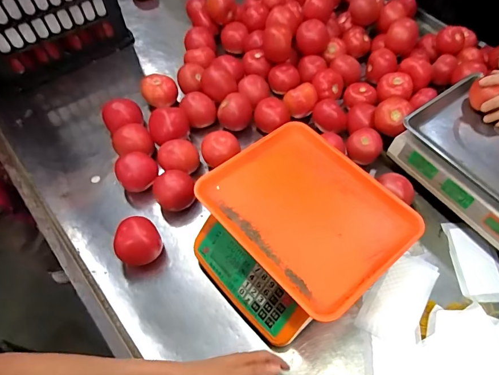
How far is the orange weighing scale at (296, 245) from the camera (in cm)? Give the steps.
Edge pixels: (217, 167), (354, 305)
Real size: about 32.0 cm
Size in pixels = sqrt((354 - 217)^2 + (305 - 167)^2) = 194 px
Focal length: about 350 px
Distance = focal length * real size / size in pixels = 350 * 32.0 / 194 = 57.7 cm
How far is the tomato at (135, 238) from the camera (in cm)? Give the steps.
Edge pixels: (138, 215), (138, 268)
Real size: about 8.9 cm
Size in pixels = 268 - 215 = 53 px
Distance = focal length * real size / size in pixels = 350 * 8.9 / 53 = 58.8 cm
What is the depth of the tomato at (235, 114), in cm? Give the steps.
Edge pixels: (235, 92), (235, 132)
Real size: about 8.7 cm
Size in pixels = 132 - 92 = 40 px
Distance = focal length * real size / size in pixels = 350 * 8.7 / 40 = 76.1 cm
